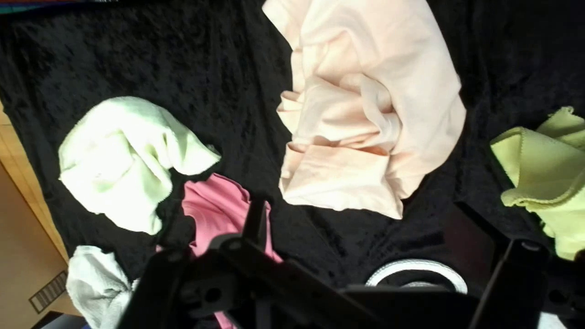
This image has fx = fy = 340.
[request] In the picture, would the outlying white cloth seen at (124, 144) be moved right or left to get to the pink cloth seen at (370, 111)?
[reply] right
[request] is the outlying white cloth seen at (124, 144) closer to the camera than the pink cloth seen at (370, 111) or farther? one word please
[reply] farther
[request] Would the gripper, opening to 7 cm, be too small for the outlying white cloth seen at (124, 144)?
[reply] Yes
